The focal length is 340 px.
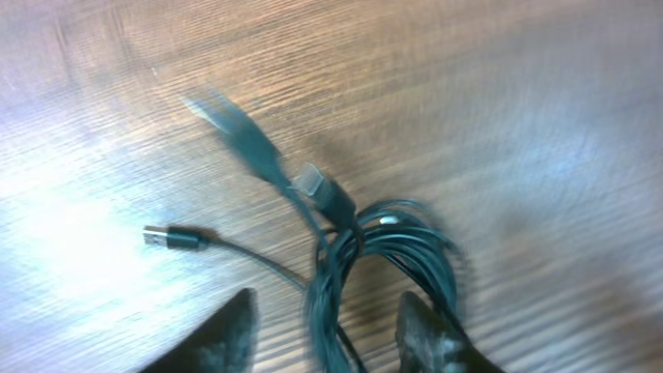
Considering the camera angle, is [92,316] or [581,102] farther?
[581,102]

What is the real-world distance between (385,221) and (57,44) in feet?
0.770

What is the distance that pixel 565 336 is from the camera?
19.9 cm

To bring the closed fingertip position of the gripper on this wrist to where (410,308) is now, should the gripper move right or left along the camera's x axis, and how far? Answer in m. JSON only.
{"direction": "right", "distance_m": 0.021}

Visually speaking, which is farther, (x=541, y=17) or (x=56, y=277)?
(x=541, y=17)

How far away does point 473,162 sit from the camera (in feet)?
0.692

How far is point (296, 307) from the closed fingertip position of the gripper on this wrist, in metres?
0.108

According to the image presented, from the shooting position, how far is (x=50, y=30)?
0.695ft

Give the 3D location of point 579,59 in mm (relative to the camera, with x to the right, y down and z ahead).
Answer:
(166, -86, 224)

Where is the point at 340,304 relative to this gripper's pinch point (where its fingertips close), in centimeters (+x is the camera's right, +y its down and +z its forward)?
(0.6, 3.4, 10.0)

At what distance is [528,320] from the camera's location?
0.199m

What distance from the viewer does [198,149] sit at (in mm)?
205

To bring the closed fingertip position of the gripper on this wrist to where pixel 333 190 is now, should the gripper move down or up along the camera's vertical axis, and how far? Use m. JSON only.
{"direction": "up", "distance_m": 0.032}

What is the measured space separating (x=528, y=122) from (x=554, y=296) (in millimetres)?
109

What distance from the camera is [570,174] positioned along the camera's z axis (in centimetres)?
21.3

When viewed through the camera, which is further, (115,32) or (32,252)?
(115,32)

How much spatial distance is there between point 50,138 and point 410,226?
225mm

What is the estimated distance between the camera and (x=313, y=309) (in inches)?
7.61

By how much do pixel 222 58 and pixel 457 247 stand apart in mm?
188

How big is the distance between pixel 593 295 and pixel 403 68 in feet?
0.599

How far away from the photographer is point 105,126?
0.672 feet

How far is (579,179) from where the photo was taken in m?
0.212

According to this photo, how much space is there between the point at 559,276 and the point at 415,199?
0.327 ft

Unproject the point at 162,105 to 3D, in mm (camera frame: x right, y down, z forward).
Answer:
(-106, -51, 208)

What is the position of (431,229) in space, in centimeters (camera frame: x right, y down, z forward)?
(6.0, 2.5, 20.4)
